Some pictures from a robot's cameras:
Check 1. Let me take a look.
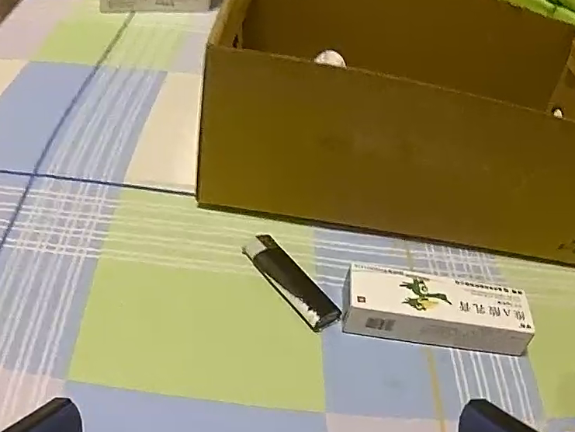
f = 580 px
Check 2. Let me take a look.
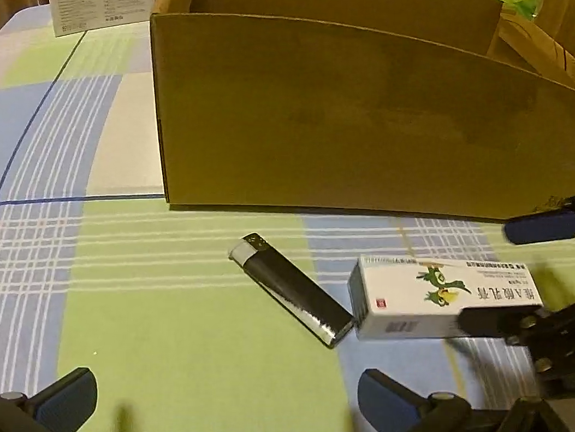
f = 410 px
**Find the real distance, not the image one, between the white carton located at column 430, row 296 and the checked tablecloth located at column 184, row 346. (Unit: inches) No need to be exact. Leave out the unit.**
5

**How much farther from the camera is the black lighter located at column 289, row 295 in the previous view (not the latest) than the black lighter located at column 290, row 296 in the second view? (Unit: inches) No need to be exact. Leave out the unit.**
6

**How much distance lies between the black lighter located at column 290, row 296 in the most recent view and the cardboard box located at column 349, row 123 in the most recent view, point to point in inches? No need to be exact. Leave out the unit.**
4

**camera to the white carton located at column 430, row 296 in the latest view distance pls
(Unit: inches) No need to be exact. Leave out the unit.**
8

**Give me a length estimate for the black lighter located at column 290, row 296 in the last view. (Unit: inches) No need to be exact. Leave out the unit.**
3

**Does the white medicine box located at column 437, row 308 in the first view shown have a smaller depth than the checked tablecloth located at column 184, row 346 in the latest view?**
no

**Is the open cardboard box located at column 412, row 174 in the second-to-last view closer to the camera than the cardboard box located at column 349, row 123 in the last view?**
no

